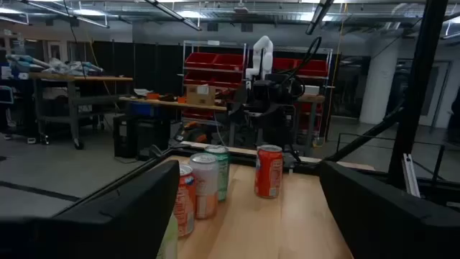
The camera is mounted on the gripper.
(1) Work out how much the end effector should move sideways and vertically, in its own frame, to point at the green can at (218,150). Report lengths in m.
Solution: 0.042m to the left, 0.164m down
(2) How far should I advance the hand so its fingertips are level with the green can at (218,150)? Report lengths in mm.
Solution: 382mm
